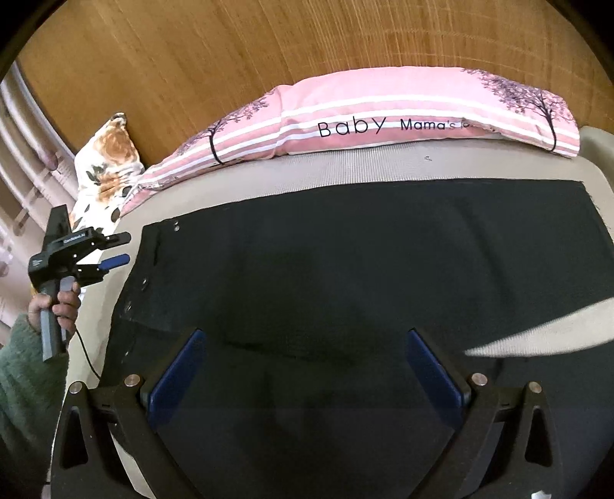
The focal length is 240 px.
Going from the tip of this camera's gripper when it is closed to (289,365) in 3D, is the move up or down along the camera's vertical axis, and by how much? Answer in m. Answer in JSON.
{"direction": "down", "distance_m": 0.051}

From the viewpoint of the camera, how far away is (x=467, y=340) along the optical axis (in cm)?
15.0

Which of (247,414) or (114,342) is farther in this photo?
(114,342)

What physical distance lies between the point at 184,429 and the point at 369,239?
0.27 m

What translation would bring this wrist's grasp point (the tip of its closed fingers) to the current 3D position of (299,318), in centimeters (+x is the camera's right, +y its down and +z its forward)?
(-0.6, 1.4, 7.4)

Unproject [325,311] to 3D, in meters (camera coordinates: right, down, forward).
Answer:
(0.017, 0.045, 0.201)

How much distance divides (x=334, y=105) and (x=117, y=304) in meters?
0.45

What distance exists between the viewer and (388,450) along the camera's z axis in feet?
0.41

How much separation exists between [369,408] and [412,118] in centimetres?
32.9

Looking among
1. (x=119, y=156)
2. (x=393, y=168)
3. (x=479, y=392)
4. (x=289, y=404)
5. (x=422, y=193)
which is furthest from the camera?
(x=119, y=156)

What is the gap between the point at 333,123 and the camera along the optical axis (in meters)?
0.29

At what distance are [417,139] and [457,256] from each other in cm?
19.3

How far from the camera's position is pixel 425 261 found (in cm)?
19.9

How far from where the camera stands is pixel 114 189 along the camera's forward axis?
550 mm

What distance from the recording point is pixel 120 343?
24.8 cm

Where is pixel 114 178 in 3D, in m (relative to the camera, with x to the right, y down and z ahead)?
(-0.615, -0.262, 0.544)

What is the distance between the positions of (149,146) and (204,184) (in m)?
0.40

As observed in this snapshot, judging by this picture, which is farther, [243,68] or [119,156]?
[119,156]

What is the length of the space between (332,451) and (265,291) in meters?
0.16

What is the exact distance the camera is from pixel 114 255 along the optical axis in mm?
422

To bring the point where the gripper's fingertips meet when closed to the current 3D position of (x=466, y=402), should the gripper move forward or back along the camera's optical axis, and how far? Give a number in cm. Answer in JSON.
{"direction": "back", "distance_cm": 7.5}

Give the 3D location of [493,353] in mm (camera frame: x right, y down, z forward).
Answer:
(153, 77, 136)

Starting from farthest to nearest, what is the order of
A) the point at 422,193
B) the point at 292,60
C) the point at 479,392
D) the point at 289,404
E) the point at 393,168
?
the point at 292,60, the point at 393,168, the point at 422,193, the point at 289,404, the point at 479,392

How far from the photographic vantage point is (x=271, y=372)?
0.601 ft

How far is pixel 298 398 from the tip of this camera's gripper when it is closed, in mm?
84

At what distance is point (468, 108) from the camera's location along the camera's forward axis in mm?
214

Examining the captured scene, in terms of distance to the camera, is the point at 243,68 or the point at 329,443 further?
the point at 243,68
